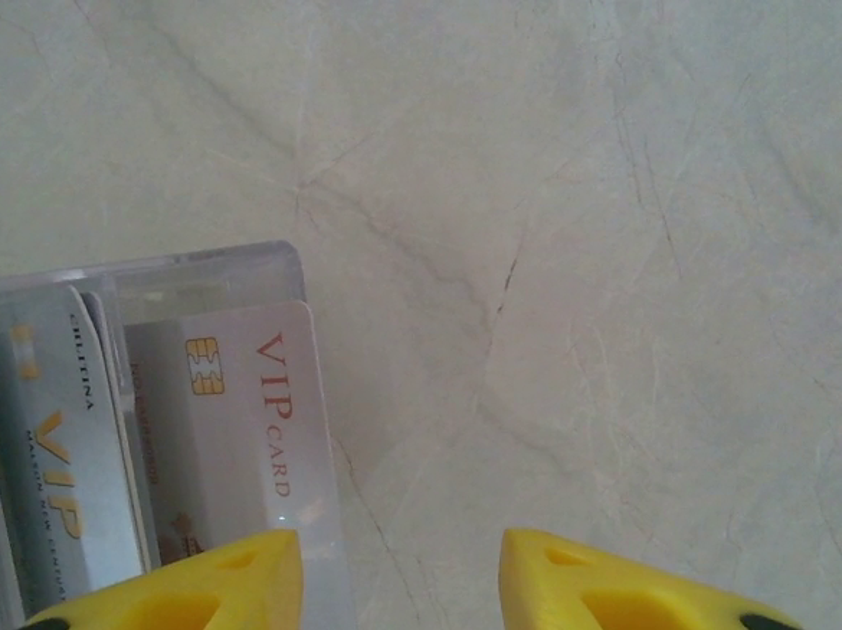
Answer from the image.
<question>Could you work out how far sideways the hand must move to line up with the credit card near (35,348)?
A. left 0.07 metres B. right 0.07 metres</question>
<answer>A.</answer>
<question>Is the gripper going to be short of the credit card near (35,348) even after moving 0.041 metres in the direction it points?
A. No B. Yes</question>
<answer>A.</answer>
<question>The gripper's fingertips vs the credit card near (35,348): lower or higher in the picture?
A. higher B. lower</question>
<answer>B.</answer>
